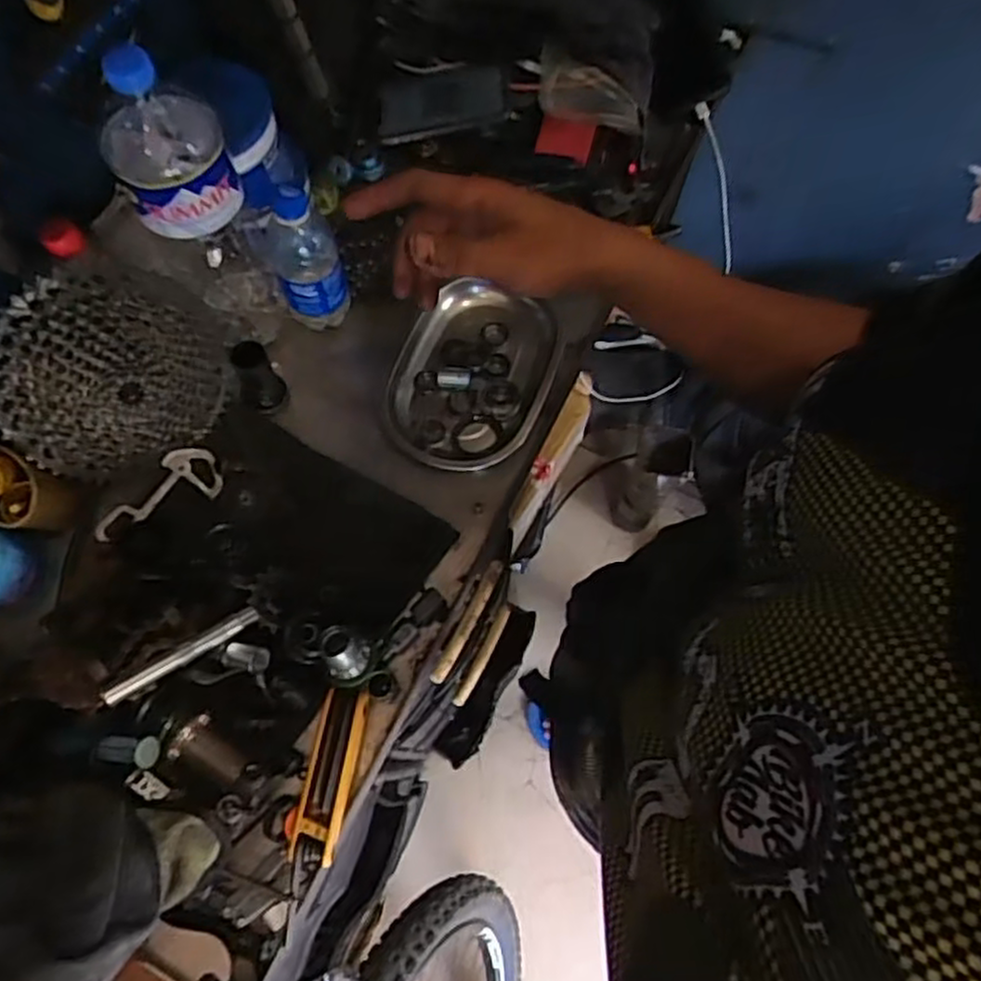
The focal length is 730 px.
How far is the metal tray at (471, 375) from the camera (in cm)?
73.5
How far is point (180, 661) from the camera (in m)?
0.581
